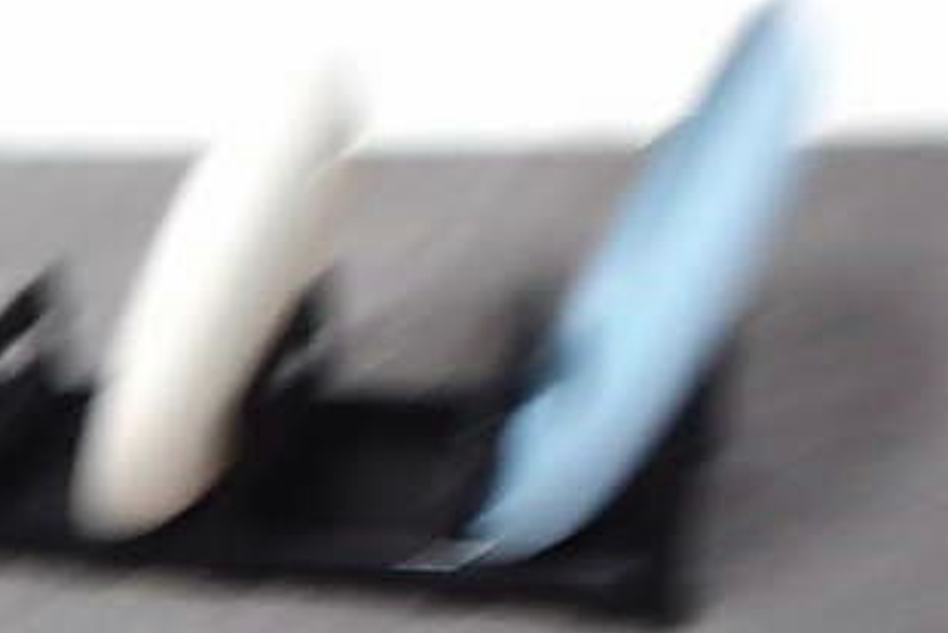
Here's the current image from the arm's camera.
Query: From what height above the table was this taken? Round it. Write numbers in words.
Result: Thirty-four centimetres
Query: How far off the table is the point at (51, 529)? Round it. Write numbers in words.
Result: Two centimetres
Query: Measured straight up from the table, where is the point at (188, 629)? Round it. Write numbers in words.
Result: Zero centimetres
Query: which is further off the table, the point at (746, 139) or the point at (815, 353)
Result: The point at (746, 139)
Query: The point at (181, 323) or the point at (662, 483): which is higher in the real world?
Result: The point at (181, 323)
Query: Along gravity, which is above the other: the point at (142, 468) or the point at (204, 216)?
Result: The point at (204, 216)
